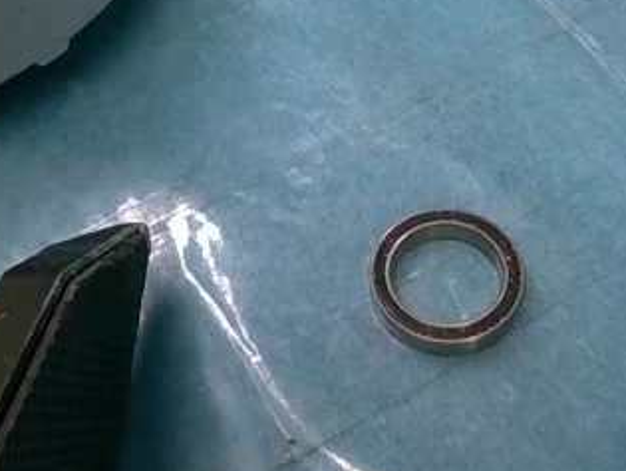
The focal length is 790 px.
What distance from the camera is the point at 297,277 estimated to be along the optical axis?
0.362ft

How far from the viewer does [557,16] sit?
0.14 meters

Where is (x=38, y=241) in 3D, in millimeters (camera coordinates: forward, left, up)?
(116, 40, -1)

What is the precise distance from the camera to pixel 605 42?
131mm

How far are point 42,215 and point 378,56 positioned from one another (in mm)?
61

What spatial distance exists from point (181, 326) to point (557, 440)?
0.05 meters

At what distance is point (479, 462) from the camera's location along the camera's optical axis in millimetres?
95

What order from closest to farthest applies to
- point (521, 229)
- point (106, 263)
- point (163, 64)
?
1. point (106, 263)
2. point (521, 229)
3. point (163, 64)

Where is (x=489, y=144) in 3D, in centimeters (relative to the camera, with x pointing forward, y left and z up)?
(12.1, -2.7, 1.4)

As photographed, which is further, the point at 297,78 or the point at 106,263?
the point at 297,78

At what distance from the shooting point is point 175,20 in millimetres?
141

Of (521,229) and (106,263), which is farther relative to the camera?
(521,229)

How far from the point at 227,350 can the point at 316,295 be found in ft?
0.05

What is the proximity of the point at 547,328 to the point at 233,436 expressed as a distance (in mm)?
43

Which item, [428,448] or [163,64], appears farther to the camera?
[163,64]

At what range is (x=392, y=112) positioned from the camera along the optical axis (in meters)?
0.13

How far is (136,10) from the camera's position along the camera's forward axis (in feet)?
0.47

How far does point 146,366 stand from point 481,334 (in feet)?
0.14

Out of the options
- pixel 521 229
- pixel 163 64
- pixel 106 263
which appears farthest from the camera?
pixel 163 64

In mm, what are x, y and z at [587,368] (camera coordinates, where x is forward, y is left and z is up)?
(100, -35, -17)

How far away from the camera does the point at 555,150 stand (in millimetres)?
119

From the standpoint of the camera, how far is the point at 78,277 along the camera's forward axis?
0.263 feet
